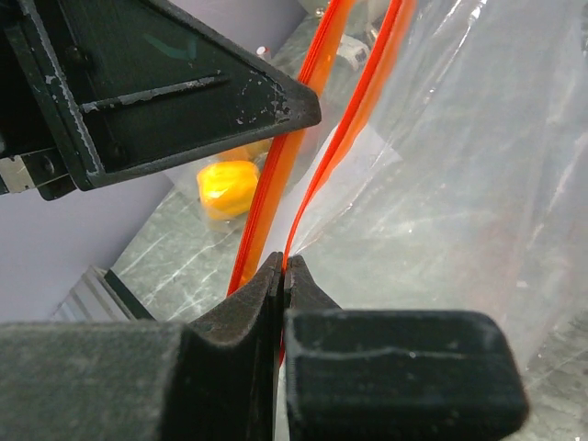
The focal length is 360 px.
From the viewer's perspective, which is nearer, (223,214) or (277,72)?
(277,72)

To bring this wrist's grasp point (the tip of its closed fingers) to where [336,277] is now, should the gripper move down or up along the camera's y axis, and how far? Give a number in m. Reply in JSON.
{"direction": "down", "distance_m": 0.049}

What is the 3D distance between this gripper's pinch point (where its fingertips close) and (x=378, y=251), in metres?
0.260

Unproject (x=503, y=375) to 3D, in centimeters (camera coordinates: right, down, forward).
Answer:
(1.7, 1.3, 3.1)

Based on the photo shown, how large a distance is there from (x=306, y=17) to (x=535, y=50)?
0.409m

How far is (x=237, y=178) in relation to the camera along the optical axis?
1.502ft

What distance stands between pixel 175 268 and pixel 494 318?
404 mm

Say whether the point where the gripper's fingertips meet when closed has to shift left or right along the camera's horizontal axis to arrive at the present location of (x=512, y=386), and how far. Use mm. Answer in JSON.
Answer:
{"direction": "right", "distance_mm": 21}

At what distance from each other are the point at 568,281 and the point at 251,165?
0.360 meters

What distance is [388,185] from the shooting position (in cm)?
42.8

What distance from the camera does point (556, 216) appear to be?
33.3 centimetres

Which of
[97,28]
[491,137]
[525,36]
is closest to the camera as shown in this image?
[97,28]

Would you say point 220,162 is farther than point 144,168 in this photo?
Yes

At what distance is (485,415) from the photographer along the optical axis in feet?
0.093

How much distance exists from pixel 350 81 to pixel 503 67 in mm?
203

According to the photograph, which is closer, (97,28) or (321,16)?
(97,28)

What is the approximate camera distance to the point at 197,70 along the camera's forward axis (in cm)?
11.9

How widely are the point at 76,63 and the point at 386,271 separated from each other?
329mm

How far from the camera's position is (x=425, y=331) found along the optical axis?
33 mm

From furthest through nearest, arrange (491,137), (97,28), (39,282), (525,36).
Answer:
(39,282) → (525,36) → (491,137) → (97,28)

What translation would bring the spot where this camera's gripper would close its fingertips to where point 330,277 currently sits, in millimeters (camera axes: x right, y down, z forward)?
(36, 50, 254)

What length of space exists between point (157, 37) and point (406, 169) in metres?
0.356

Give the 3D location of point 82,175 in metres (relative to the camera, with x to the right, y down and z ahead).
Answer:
(-0.070, -0.013, 0.114)

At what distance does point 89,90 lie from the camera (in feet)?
0.369

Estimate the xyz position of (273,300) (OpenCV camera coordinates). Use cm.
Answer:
(-0.7, 2.2, 9.4)

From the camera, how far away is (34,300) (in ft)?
1.831

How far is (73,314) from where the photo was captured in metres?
0.562
